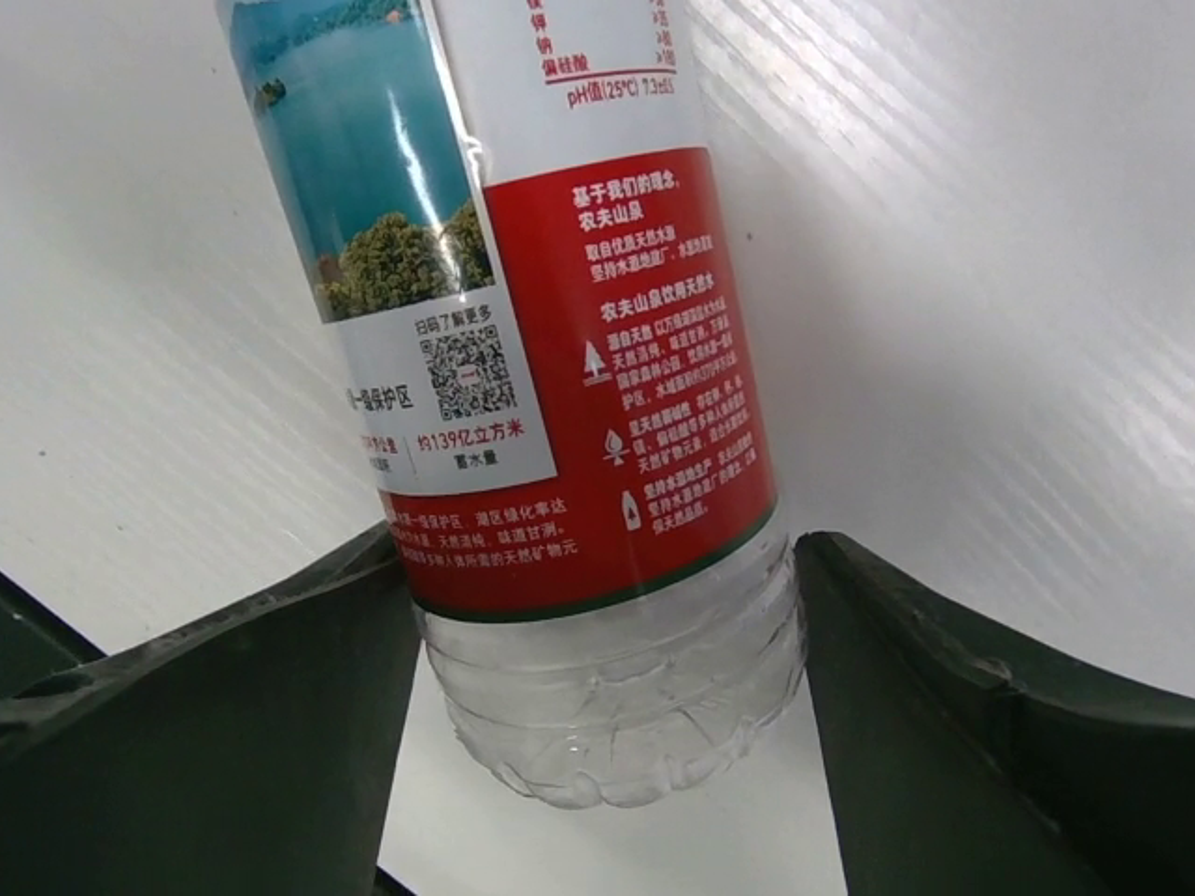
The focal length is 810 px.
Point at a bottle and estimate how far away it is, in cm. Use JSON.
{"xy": [480, 126], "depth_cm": 9.3}
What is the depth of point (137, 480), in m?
0.185
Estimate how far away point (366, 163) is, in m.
0.096
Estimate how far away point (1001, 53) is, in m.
0.137
